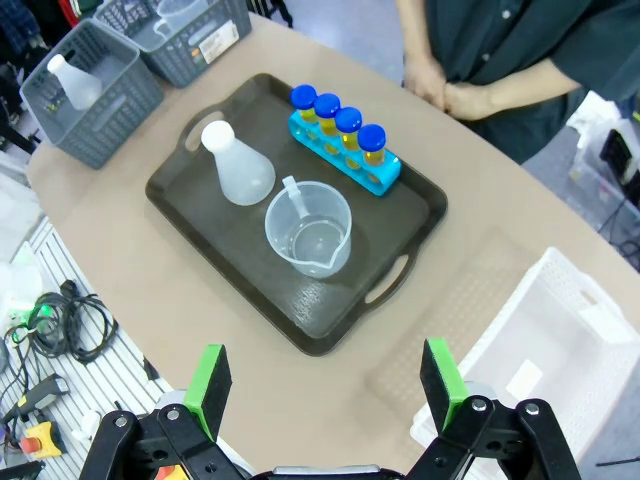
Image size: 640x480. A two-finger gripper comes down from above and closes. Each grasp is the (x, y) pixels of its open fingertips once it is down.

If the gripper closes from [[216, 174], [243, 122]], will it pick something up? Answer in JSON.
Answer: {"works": true}

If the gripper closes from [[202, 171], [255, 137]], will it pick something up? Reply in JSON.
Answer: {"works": true}

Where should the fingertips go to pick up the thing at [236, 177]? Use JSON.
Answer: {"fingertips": [[199, 153], [251, 144]]}

